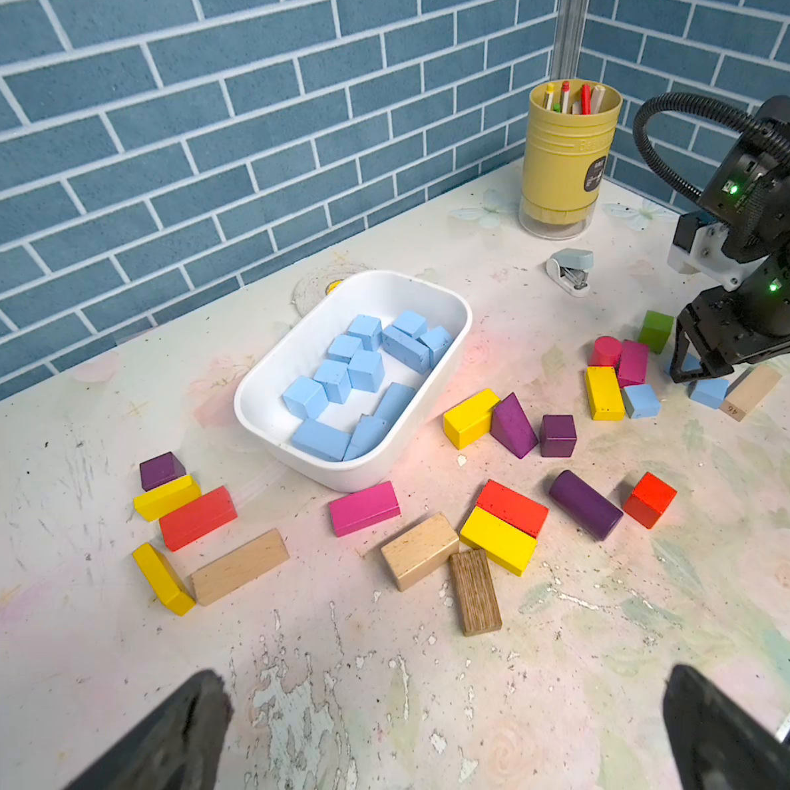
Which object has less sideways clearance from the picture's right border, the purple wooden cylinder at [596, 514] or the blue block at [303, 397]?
the purple wooden cylinder
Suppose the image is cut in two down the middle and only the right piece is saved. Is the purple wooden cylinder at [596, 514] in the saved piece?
yes
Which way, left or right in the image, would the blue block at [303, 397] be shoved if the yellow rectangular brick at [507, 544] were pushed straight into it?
left
